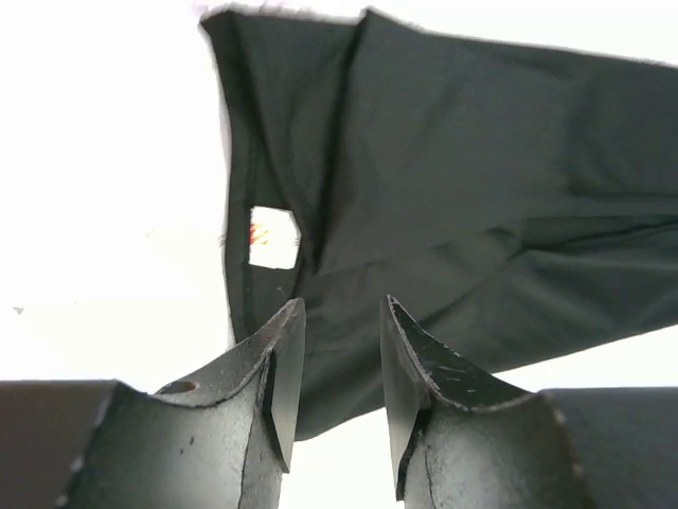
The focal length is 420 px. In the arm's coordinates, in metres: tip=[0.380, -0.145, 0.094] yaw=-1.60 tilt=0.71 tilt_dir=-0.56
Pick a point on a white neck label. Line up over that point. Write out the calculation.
White neck label: pixel (273, 237)
Where the gripper would land: (282, 253)
Error right in the picture ≈ -0.003 m
Error up in the picture ≈ 0.009 m
Picture right, in the arm's axes = (cos(yaw), sin(yaw)) = (cos(-1.60), sin(-1.60)) = (-0.029, -1.000)
Picture up, in the arm's axes = (-sin(yaw), cos(yaw)) = (1.000, -0.029)
Move = error right * picture right + error up * picture up = -0.003 * (-0.029, -1.000) + 0.009 * (1.000, -0.029) = (0.009, 0.003) m
Target = tip + move = (0.380, -0.145) + (0.009, 0.003) = (0.389, -0.142) m
Distance to move = sqrt(0.009^2 + 0.003^2) = 0.009 m
Lined up before the move (within 0.02 m)? 0.009 < 0.02, so yes
